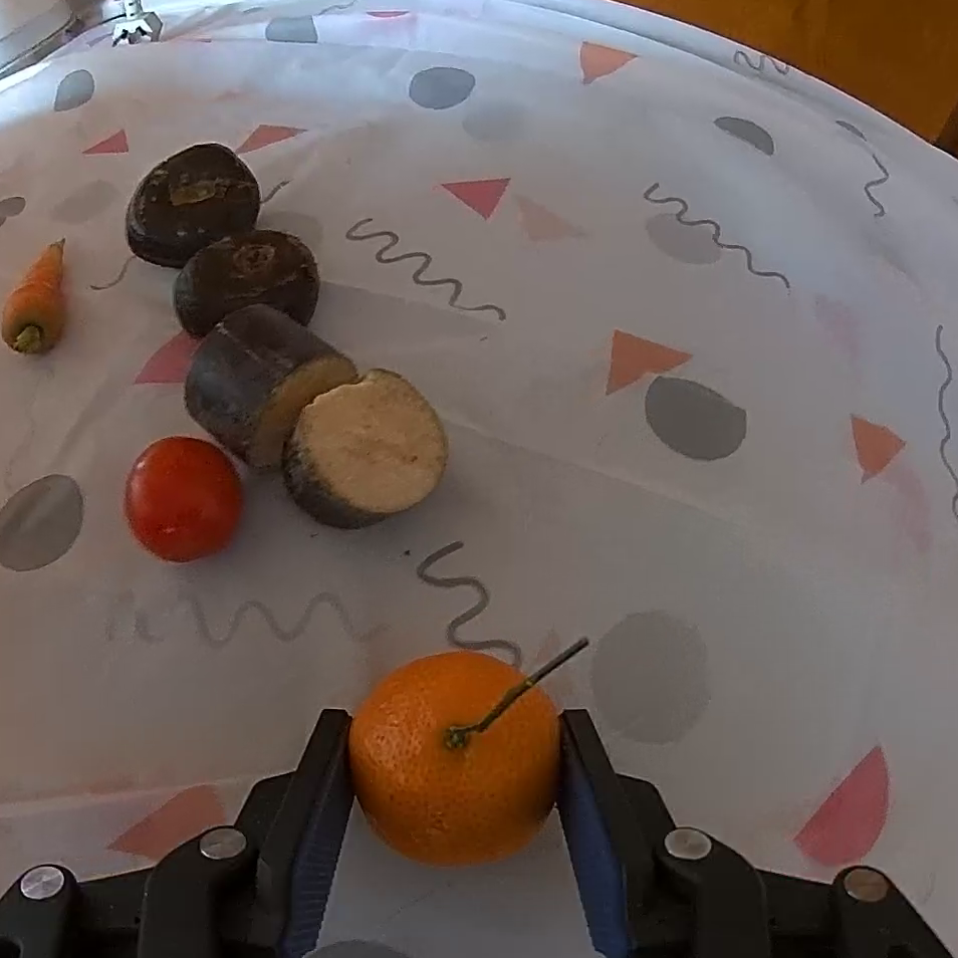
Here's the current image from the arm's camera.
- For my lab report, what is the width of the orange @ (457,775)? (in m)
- approximately 0.04 metres
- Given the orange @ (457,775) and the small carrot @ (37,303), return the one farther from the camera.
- the small carrot
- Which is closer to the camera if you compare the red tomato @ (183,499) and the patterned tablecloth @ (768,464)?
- the red tomato
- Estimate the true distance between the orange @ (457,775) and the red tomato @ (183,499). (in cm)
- approximately 8 centimetres
